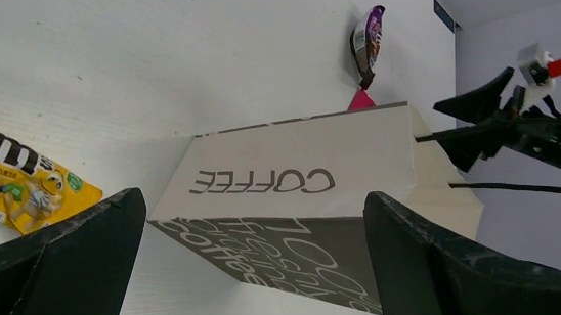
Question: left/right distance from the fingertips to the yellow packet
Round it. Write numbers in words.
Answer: Left by six inches.

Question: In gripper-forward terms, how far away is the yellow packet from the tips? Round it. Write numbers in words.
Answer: Three inches.

